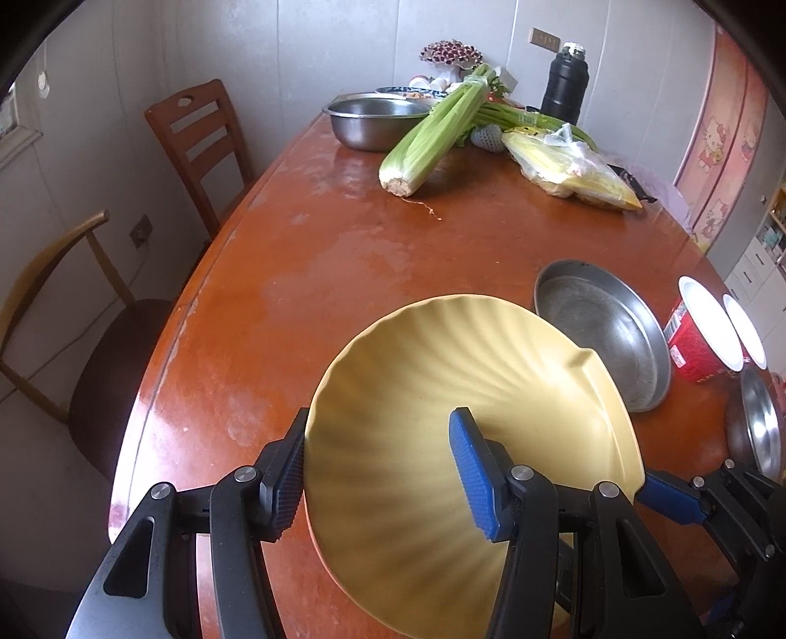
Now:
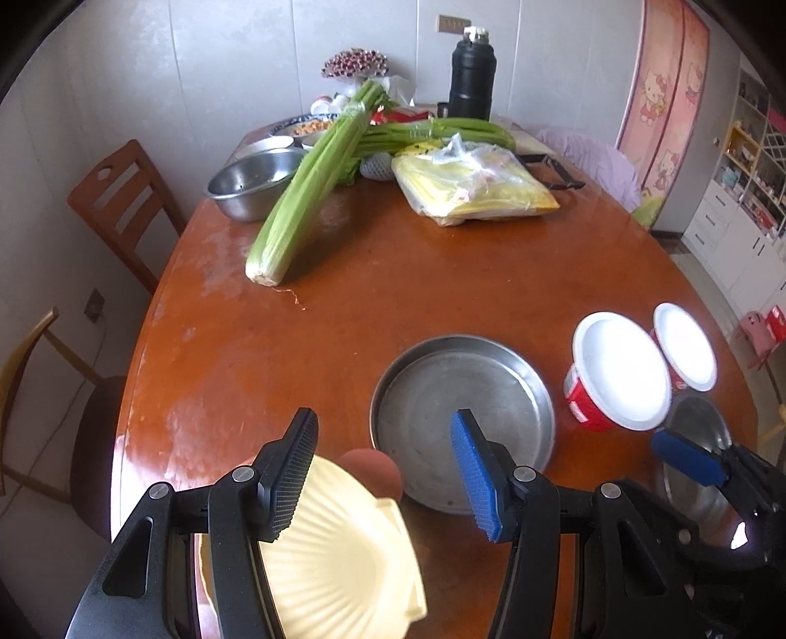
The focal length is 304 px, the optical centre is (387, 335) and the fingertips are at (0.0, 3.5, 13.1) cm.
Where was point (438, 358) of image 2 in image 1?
[572, 283]
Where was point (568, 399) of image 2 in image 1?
[668, 346]
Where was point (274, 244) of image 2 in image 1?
[416, 156]
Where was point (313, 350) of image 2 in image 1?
[452, 252]
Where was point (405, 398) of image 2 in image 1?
[550, 307]
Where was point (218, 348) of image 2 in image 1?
[339, 234]
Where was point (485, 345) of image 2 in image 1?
[611, 281]
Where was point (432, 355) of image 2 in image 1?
[568, 278]
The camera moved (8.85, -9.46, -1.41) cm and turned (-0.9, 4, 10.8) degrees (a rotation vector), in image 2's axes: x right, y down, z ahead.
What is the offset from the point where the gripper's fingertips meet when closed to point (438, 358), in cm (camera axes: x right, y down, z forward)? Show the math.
Match in image 1: (572, 283)
Lens distortion: too large to triangulate
Depth ~ 24.5 cm
Right of the camera = (x - centre x) * depth / focal length = (438 - 387) * 24.5 / 304 = 4.1 cm
Down from the camera = (y - centre y) * depth / focal length = (358 - 335) * 24.5 / 304 = 1.9 cm
From the fingertips = (right, down, depth) - fingertips = (4.1, 1.9, 24.5) - (0.0, 3.5, 13.1) = (4.1, -1.6, 11.4) cm
Between the fingers? no
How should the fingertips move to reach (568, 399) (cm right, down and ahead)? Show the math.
Match in image 1: (668, 346)
Lens distortion: too large to triangulate
Depth ~ 22.2 cm
Right of the camera ~ 15.4 cm
Down from the camera ~ 5.5 cm
From the fingertips = (right, down, depth) - fingertips = (15.4, 5.5, 22.2) - (0.0, 3.5, 13.1) = (15.4, 2.0, 9.1) cm
Between the fingers? no
